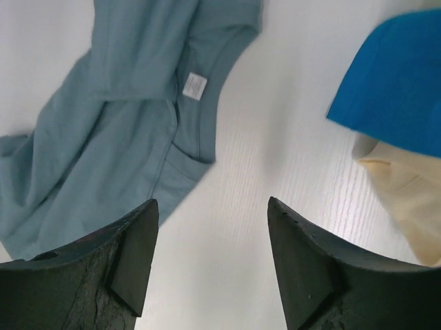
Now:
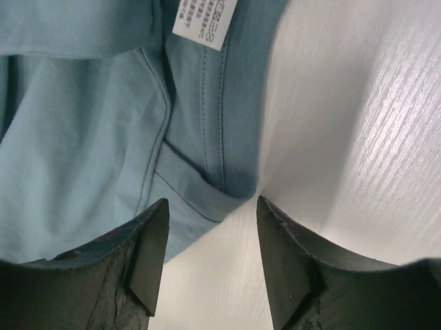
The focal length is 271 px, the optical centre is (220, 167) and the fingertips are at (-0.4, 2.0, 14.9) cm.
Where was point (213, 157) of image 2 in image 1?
[195, 147]
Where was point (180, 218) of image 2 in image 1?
[177, 183]
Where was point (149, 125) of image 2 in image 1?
[166, 134]
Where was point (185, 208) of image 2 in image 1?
[180, 176]
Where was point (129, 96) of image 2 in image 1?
[158, 121]
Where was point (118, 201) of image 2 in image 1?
[142, 179]
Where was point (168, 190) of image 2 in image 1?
[171, 169]
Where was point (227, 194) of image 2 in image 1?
[202, 162]
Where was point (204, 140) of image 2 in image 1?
[191, 140]
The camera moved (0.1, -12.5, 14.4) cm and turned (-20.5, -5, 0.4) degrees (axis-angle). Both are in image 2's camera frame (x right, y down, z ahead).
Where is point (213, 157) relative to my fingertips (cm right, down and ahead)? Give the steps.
In image 1: (195, 147)
Lens distortion: small
With the camera's turn undone = (195, 147) rotated by (20.5, 5, -0.4) degrees = (217, 43)
Parallax in y = 43 - 157 = -114 px
Pixels from centre = 43 - 167 = -124 px
Depth = (focal length * move down - pixels from centre * move ahead) / parallax = (271 * (-12.5) - (-124) * 14.4) / (-114) = (-3387.5 - (-1785.6)) / (-114) = -1601.9 / (-114) = 14.1 cm
Right of the camera = (x - centre x) * depth / focal length = (213 - 220) * 14.1 / 271 = -0.4 cm
Down from the camera = (y - centre y) * depth / focal length = (157 - 167) * 14.1 / 271 = -0.5 cm
Offset = (right, down, depth) - fingertips = (-0.4, -0.5, 14.1) - (-0.4, 2.0, 14.9) = (0.0, -2.5, -0.8) cm
Is that point where the fingertips would close? no
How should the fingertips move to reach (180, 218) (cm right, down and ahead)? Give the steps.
In image 1: (177, 183)
Lens distortion: small
With the camera's turn undone = (177, 183) rotated by (20.5, 5, -0.4) degrees = (200, 84)
Parallax in y = 84 - 218 = -134 px
Pixels from centre = 84 - 167 = -83 px
Depth = (focal length * move down - pixels from centre * move ahead) / parallax = (271 * (-12.5) - (-83) * 14.4) / (-134) = (-3387.5 - (-1195.2)) / (-134) = -2192.3 / (-134) = 16.4 cm
Right of the camera = (x - centre x) * depth / focal length = (180 - 220) * 16.4 / 271 = -2.4 cm
Down from the camera = (y - centre y) * depth / focal length = (218 - 167) * 16.4 / 271 = 3.1 cm
Offset = (right, down, depth) - fingertips = (-2.4, 3.1, 16.4) - (-0.4, 2.0, 14.9) = (-2.0, 1.1, 1.5) cm
Is that point where the fingertips would close? maybe
